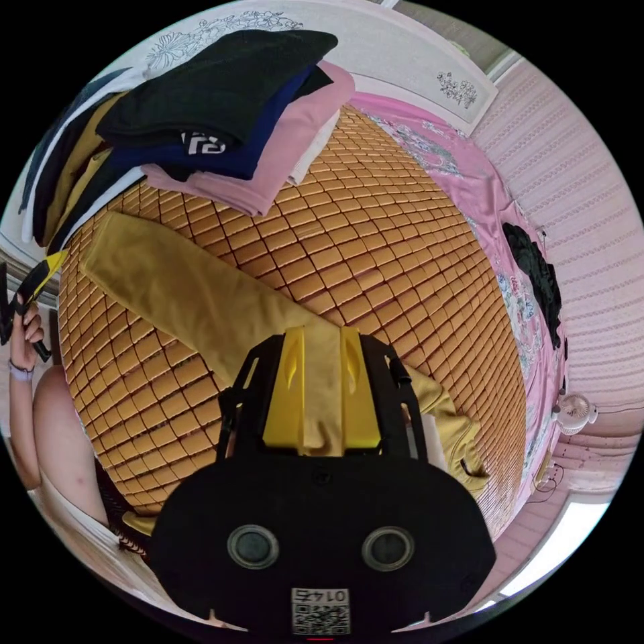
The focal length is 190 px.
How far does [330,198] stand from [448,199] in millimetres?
338

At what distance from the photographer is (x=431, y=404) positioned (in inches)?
9.53

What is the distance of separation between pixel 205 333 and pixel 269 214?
177mm

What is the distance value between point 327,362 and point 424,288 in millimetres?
194

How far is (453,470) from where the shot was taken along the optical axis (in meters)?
0.24

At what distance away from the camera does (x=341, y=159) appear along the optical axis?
0.28 meters

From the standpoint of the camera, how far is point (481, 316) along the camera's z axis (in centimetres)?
30.5

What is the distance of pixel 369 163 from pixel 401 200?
111mm

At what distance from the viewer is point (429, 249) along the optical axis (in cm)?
28.6

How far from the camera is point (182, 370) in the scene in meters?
0.17

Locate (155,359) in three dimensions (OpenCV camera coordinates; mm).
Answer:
(-197, 37, 167)

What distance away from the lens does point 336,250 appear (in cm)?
23.8

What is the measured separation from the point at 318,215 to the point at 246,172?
0.12 m

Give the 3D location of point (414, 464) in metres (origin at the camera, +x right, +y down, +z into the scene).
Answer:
(0.028, 0.042, 0.045)

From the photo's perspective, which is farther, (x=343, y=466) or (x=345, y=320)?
(x=345, y=320)

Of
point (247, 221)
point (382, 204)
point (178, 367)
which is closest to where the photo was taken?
point (178, 367)

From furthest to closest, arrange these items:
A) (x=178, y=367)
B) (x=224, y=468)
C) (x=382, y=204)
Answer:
(x=382, y=204)
(x=178, y=367)
(x=224, y=468)

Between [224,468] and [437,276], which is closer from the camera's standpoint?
[224,468]

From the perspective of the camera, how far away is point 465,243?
0.33m

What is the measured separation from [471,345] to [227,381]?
1.305 feet

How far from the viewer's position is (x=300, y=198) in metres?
0.24

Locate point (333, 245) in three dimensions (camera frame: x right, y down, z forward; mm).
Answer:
(14, -111, 240)

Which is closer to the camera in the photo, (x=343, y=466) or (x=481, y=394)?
(x=343, y=466)
